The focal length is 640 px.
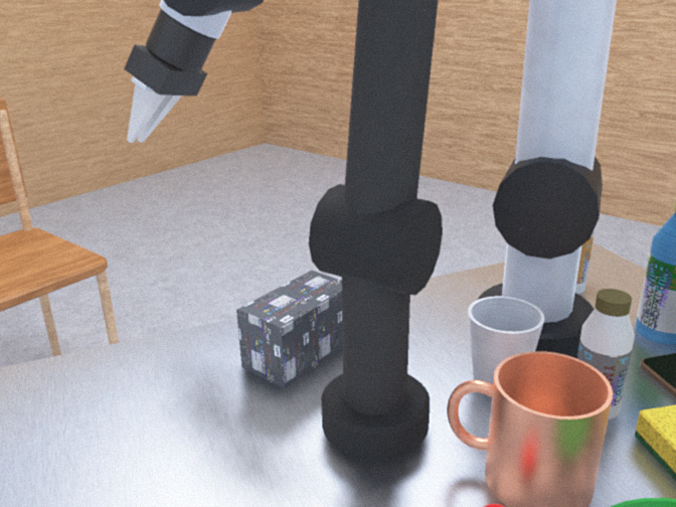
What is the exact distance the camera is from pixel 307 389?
0.658m

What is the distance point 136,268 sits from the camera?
110.02 inches

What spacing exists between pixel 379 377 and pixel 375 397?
2.1cm

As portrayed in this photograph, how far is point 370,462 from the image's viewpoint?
559 mm

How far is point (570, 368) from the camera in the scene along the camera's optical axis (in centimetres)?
52.9

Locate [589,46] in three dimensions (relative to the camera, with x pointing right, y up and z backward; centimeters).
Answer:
(23.3, 19.1, -58.4)

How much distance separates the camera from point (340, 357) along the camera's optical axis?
0.711 metres

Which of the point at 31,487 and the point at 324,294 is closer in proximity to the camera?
the point at 31,487

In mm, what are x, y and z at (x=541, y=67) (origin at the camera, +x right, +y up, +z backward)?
(195, 177, -606)

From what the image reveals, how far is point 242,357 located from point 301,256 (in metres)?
2.195

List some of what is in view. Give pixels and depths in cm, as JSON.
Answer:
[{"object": "bottle", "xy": [675, 275], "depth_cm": 68.7}, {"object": "cup", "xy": [497, 341], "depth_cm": 60.2}, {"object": "mug", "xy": [535, 441], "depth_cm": 47.0}]

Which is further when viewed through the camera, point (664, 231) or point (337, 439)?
point (664, 231)

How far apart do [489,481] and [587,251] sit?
1.305ft

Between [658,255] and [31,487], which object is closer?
[31,487]

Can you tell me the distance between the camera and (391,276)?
1.594 ft

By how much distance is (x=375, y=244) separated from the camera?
48.4 centimetres

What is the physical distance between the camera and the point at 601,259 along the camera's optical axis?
3.066ft

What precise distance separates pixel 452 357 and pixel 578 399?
190 mm
